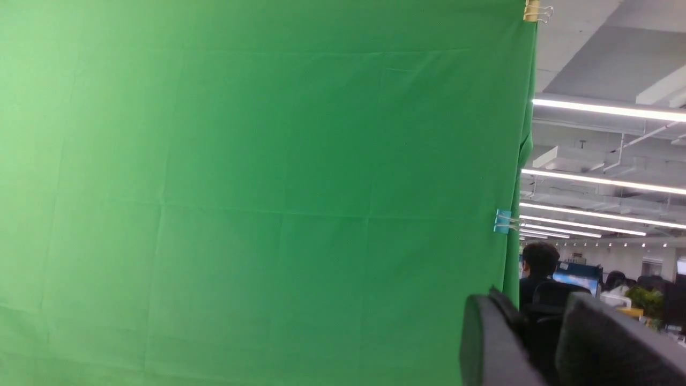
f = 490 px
<question>I want to know how far point 259,335 is from the camera.</question>
<answer>Somewhere near 64.1 centimetres.</answer>
<question>Estimate how far point 259,335 lies from point 377,132 in the physical scene.</question>
<answer>About 30.8 centimetres.</answer>
<question>How far is point 330,339 from where the picture was taken?</question>
<answer>Roughly 62.7 centimetres.</answer>
<question>Could you estimate how far point 135,111 is from the camera?</question>
<answer>The depth is 67.9 centimetres.</answer>
<question>I'd like the distance from the camera to point 460,217.</question>
<answer>Its depth is about 60.7 centimetres.</answer>
<question>Distance of point 73,187 relative to point 330,339?</question>
<answer>That's roughly 41.9 centimetres.</answer>
<question>From where this photo was taken, how far away is point 73,187?</question>
<answer>It's 68.8 centimetres away.</answer>
<question>Camera-to-point 377,132 range?</question>
<answer>That's 62.8 centimetres.</answer>
